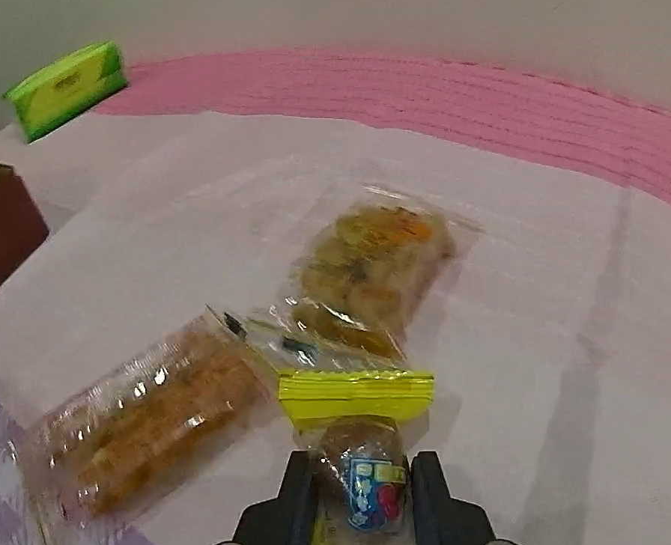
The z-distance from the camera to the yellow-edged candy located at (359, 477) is 0.099 m.
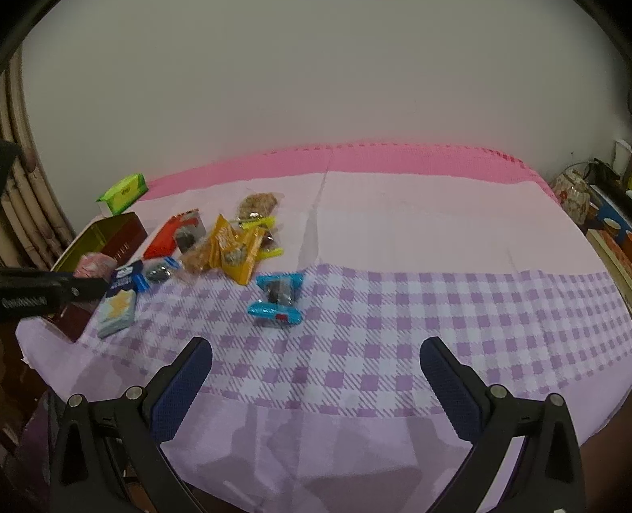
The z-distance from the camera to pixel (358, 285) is 0.228 m.
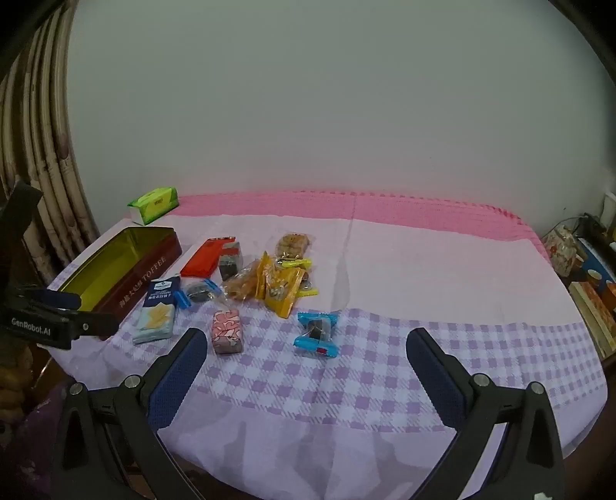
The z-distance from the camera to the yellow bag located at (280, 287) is 0.285 m.
